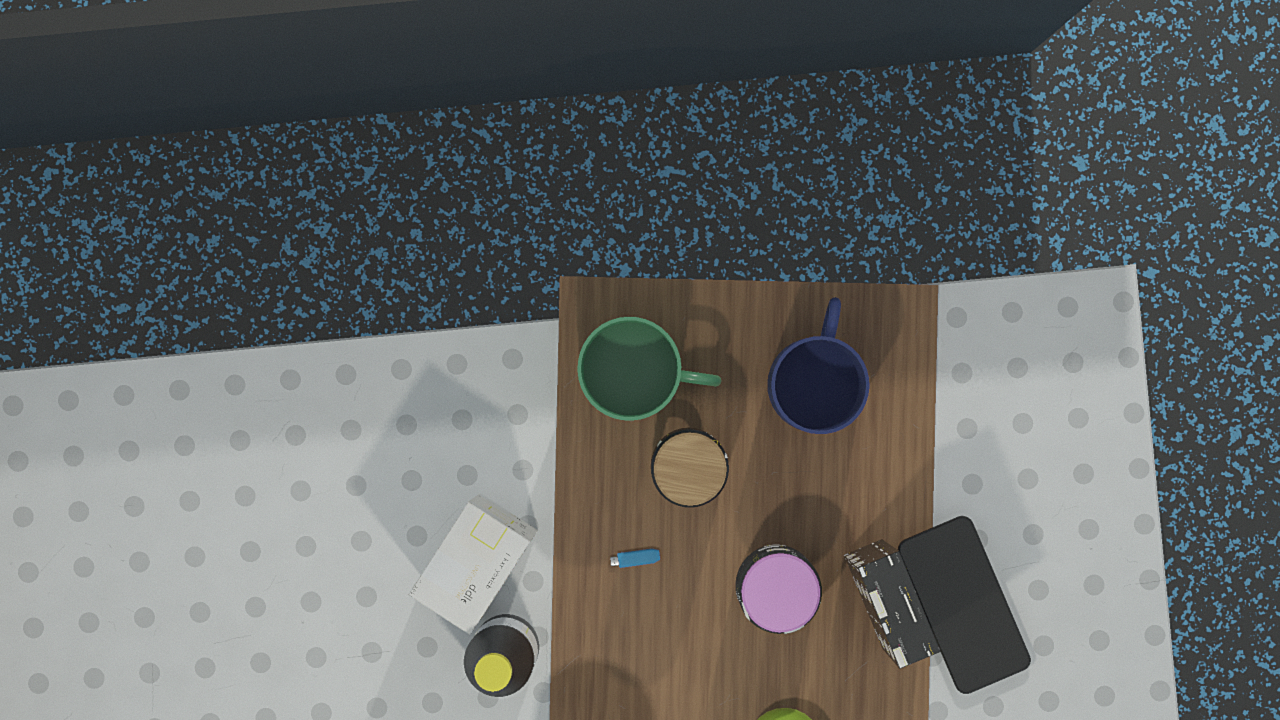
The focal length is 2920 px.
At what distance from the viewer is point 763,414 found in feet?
8.66

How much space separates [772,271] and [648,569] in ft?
2.29

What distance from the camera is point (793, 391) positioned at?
8.643 feet

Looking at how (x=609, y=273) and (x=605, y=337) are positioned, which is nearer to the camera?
(x=605, y=337)

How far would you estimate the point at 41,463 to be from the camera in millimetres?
2643

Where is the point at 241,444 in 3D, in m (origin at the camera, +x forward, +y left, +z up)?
(2.642, 0.361, -0.076)

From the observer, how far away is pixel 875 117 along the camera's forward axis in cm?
326.0

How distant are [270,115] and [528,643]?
0.89m

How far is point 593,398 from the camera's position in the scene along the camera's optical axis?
2619mm

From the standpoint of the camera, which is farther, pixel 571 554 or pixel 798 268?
pixel 798 268

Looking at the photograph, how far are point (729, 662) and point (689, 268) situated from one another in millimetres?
727

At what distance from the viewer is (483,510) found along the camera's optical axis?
2.47 metres

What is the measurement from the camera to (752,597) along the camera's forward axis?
2.53 meters

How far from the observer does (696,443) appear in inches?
99.40

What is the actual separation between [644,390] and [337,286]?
0.72 metres

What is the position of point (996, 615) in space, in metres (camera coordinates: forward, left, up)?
(2.629, -0.321, -0.230)
